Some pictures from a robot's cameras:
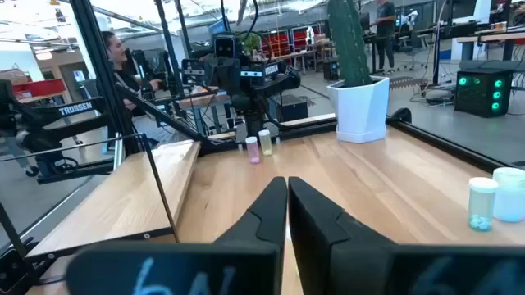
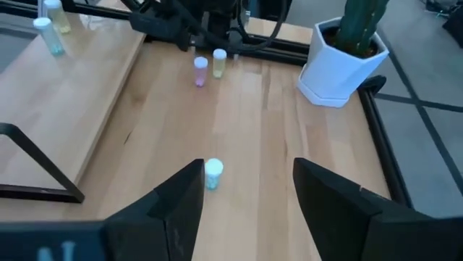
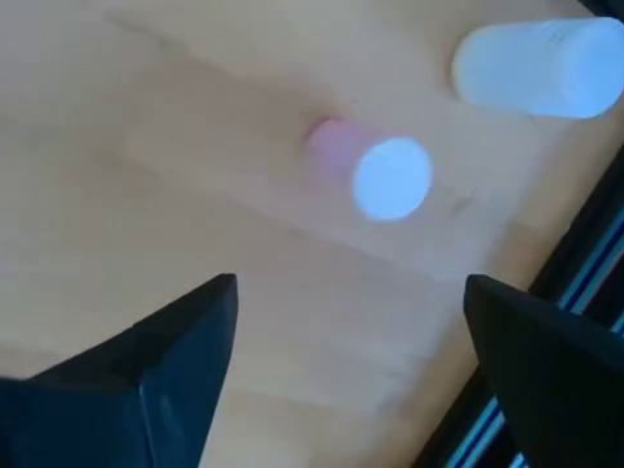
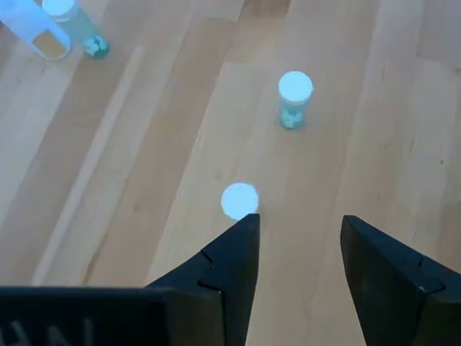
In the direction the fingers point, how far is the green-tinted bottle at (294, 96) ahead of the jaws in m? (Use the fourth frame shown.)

approx. 0.149 m

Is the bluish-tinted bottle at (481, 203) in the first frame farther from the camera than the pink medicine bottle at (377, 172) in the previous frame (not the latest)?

yes

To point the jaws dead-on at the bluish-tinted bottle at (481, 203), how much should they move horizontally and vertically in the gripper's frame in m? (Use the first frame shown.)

right 0.253 m and down 0.119 m

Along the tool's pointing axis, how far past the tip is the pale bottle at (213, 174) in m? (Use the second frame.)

approx. 0.194 m

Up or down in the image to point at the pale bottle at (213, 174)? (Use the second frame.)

down

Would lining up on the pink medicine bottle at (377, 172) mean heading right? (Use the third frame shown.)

yes

